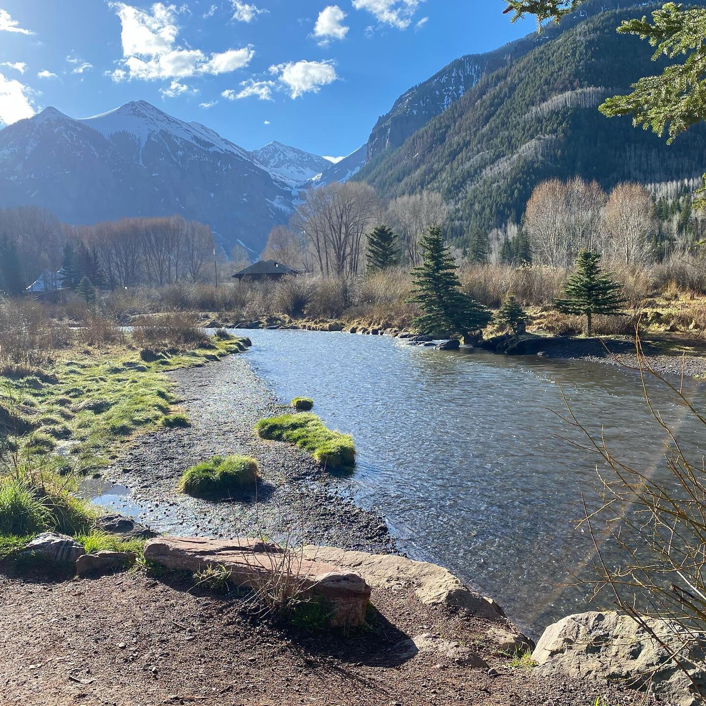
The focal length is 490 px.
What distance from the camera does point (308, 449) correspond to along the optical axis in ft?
36.8

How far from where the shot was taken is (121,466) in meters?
10.4

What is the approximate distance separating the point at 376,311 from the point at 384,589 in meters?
37.8

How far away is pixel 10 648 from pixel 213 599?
1.54 m

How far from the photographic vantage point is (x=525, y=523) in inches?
305

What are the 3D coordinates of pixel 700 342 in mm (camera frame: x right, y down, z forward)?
(16186, -468, 22953)

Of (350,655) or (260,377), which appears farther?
(260,377)

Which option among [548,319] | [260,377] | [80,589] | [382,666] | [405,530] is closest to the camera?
[382,666]

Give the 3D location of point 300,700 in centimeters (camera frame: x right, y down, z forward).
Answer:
(-35, 233, 330)

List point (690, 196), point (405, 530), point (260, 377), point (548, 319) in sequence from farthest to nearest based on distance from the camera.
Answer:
point (690, 196) → point (548, 319) → point (260, 377) → point (405, 530)

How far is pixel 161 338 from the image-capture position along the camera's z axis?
98.1 feet

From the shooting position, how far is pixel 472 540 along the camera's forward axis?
7328mm

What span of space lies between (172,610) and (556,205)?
6156 centimetres

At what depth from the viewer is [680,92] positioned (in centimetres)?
734

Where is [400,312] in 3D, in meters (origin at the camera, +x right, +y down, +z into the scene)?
(3.95, -3.35, 40.75)

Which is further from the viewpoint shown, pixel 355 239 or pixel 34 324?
pixel 355 239

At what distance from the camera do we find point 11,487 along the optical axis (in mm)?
6473

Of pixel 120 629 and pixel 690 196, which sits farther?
pixel 690 196

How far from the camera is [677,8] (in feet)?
22.1

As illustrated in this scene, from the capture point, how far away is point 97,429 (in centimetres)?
1267

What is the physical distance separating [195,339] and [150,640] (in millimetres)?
28627

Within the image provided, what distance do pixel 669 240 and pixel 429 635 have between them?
201ft

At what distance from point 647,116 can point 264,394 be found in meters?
13.4
